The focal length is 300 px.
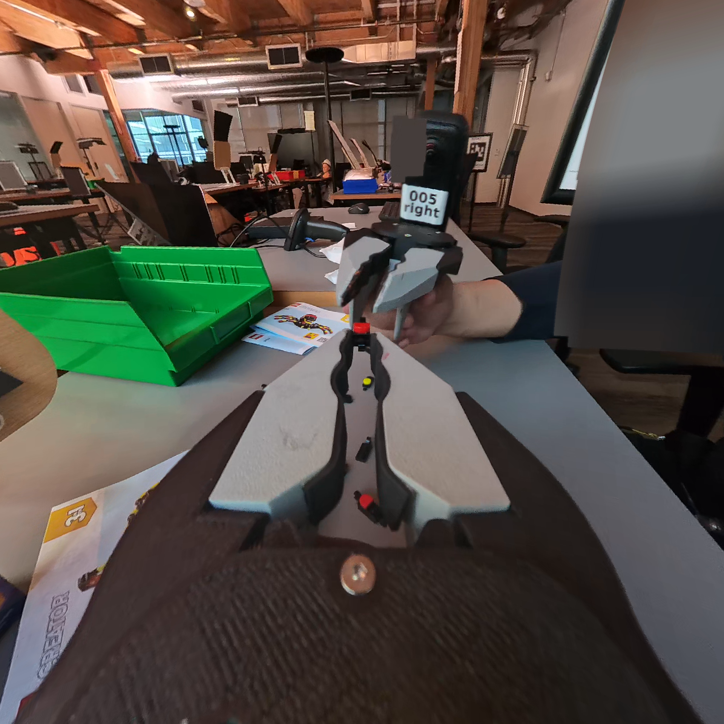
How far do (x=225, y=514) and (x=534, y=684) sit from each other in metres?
0.056

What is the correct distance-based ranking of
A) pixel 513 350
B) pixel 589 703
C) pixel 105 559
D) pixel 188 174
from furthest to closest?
pixel 188 174
pixel 513 350
pixel 105 559
pixel 589 703

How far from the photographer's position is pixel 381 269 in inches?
8.88

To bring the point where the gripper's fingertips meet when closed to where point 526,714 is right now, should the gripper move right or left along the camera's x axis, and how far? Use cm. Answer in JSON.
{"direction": "right", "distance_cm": 2.1}

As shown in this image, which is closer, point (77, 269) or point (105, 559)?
point (105, 559)

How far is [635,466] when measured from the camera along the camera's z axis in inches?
8.85

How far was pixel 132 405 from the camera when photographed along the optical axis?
30.7 centimetres

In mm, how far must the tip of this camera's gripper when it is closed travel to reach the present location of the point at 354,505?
125

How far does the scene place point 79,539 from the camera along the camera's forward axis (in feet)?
0.624

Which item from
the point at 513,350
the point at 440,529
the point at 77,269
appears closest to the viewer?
the point at 440,529

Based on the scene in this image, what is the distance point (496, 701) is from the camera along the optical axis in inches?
1.50

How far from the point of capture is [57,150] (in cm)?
470.8

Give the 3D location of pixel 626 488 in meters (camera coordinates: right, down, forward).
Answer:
(0.183, 0.087, 0.210)

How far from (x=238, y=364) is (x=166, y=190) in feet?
2.247

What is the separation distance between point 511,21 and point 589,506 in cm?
775.0

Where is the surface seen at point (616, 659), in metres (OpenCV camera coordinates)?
(0.036, 0.042, 0.043)

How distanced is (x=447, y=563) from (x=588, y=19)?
6.381 m

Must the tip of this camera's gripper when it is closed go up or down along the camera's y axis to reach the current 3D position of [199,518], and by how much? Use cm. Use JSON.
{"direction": "down", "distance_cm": 4.7}

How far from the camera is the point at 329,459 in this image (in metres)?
0.073

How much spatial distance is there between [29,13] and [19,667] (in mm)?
8608

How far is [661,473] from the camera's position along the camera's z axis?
1.208ft

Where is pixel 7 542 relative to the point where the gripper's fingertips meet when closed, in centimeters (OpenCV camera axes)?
(-22.6, 13.0, 4.1)

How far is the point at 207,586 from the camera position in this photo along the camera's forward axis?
4.8 centimetres

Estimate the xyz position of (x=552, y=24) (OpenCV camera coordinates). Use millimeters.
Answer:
(2899, -5125, 4610)

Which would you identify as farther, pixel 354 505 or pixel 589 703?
pixel 354 505

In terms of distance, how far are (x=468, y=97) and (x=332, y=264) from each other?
11.116ft

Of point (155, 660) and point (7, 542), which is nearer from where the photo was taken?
point (155, 660)
